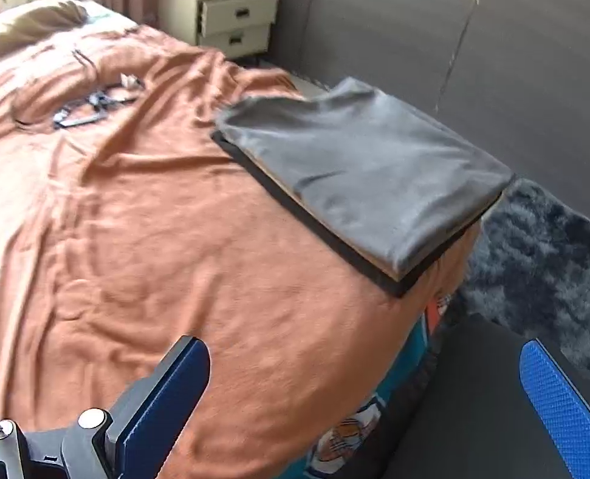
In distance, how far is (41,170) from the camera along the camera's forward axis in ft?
1.556

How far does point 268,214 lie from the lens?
0.438 meters

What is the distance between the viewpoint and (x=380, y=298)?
1.241 ft

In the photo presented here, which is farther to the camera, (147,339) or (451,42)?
(451,42)

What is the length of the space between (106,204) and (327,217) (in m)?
0.277

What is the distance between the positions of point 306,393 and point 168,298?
0.523ft

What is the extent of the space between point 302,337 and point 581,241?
45.07 inches

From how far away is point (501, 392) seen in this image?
46.9 cm

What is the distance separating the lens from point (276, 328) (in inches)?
13.54

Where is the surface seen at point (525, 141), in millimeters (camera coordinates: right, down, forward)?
(772, -337, 1060)

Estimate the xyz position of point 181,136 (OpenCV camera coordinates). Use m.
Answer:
(-0.173, -0.151, 0.529)

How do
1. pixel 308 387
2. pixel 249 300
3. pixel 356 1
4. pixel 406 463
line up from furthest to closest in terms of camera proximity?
1. pixel 356 1
2. pixel 406 463
3. pixel 249 300
4. pixel 308 387

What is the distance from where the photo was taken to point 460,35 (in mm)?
1043

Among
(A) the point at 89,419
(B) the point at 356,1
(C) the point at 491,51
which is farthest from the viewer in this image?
(B) the point at 356,1

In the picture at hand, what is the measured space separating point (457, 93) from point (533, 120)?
0.293m

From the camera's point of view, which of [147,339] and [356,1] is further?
[356,1]

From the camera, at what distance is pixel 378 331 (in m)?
0.365

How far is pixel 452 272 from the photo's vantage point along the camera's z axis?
1.673ft

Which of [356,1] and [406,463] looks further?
[356,1]

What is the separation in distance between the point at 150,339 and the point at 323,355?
6.33 inches

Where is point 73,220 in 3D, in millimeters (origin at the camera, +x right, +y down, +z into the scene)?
(-277, -21, 406)

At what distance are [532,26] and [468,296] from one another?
866 mm

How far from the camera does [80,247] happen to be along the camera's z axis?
38.0 centimetres
